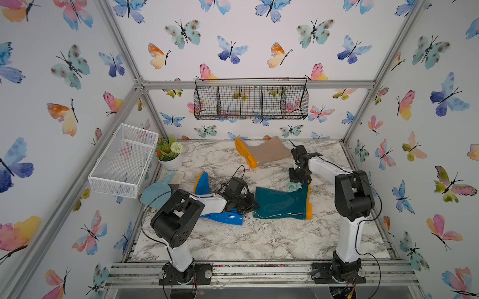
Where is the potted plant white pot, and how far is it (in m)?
(174, 163), 1.020 m
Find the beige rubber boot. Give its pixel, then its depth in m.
(255, 156), 1.071 m
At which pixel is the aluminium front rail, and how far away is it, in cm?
(128, 274), 76.3 cm
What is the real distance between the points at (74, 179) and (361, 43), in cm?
120.7
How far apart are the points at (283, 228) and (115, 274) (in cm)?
72.6
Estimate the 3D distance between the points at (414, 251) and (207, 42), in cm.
123.1
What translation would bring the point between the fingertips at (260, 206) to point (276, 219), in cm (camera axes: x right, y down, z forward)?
7.9, 5.6, -1.3
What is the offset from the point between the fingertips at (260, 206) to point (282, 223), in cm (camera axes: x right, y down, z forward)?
10.4, 7.3, -1.8
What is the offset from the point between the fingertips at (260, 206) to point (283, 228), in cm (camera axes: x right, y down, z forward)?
10.7, 9.2, -3.2
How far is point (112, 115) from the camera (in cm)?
78.1
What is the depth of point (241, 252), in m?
0.812
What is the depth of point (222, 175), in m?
1.071
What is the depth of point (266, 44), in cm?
83.7
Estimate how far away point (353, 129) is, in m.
1.174
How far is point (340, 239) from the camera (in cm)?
63.9
